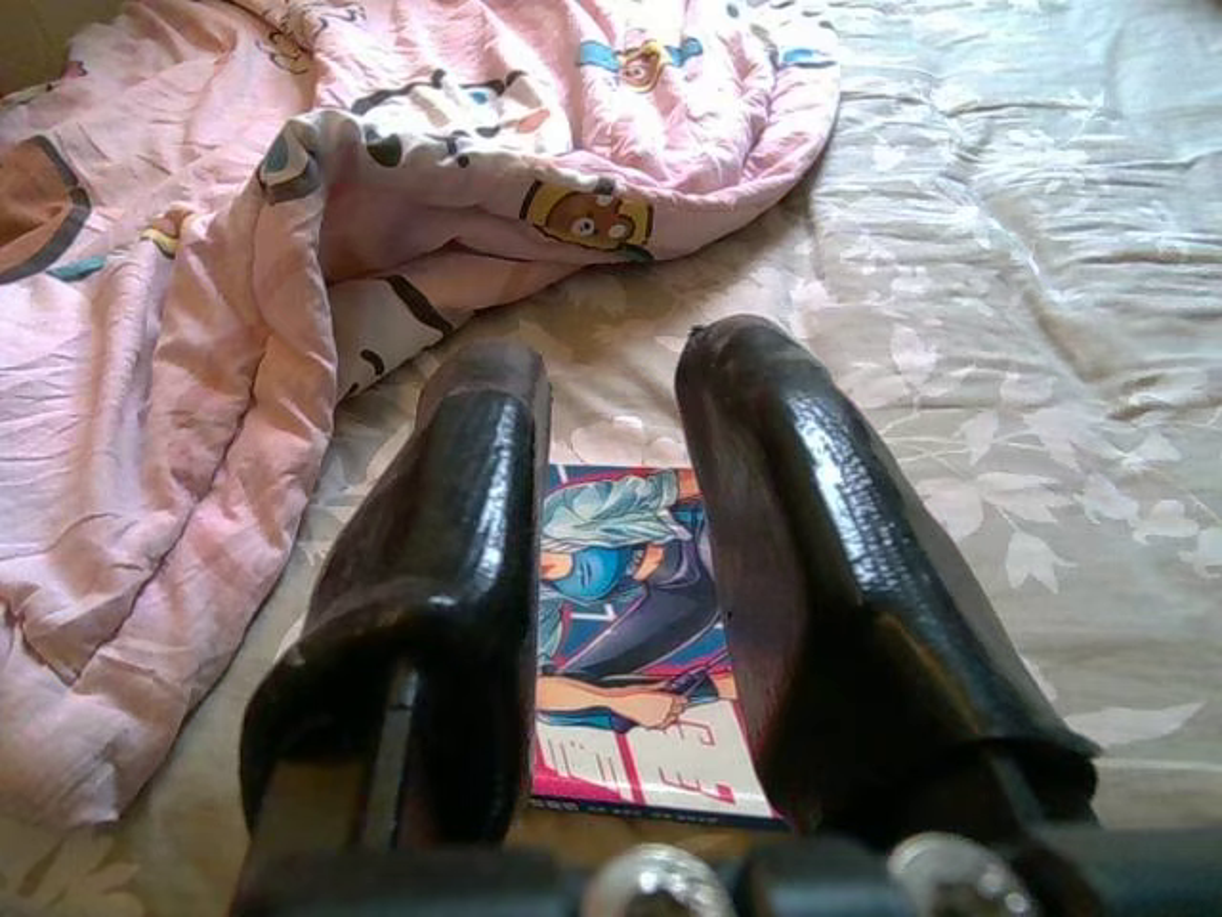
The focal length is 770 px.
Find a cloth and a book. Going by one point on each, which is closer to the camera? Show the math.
Cloth: pixel (447, 153), depth ≈ 37.8 cm
Book: pixel (638, 715), depth ≈ 27.9 cm
Compare the depths: 27.9 < 37.8
Closer to the camera: book
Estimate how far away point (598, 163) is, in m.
0.458
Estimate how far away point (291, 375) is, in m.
0.353
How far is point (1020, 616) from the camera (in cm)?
31.2
